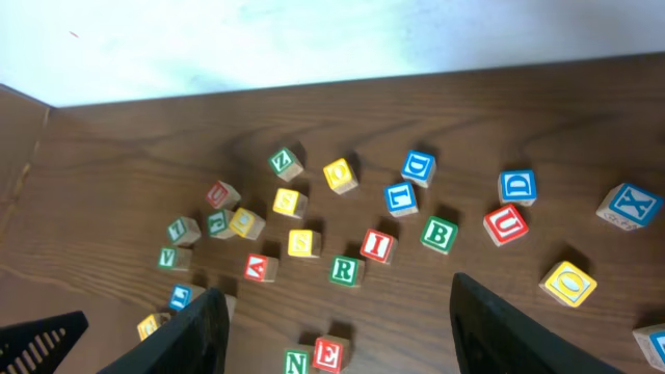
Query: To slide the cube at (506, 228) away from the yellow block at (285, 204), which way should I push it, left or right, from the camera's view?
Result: right
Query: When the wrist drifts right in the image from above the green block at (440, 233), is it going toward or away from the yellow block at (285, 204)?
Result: away from
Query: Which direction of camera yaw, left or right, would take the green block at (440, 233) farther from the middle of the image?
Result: left
